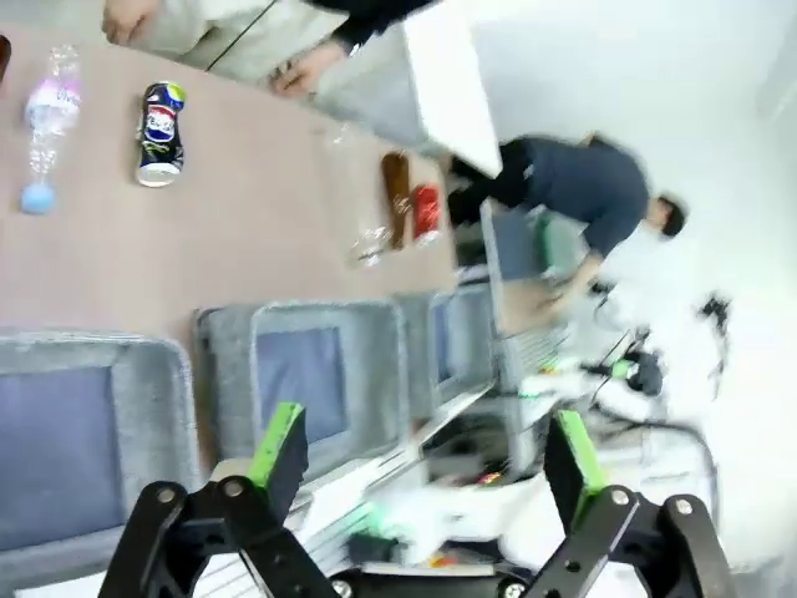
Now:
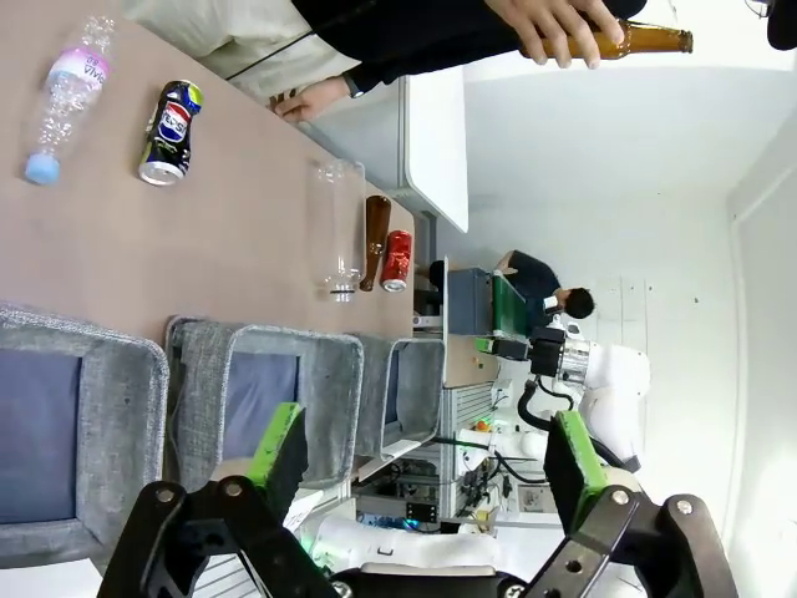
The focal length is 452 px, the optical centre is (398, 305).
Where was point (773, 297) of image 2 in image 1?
out of view
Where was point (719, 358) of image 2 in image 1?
[775, 268]
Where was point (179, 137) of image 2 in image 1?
[169, 136]
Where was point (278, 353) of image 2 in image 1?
[314, 327]
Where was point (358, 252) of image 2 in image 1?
[382, 213]
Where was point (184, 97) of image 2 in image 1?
[165, 97]
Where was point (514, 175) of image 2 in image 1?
[540, 111]
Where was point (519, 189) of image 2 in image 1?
[548, 125]
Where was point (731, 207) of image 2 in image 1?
[762, 111]
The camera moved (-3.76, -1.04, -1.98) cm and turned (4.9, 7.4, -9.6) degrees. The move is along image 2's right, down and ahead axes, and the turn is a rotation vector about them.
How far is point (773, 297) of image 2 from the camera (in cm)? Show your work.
Same point in image 1: out of view, so can't triangulate
Estimated depth ~ 210.7 cm
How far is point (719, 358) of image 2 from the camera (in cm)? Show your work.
Same point in image 1: (775, 268)
Lens distortion: too large to triangulate
Estimated depth ~ 263.0 cm
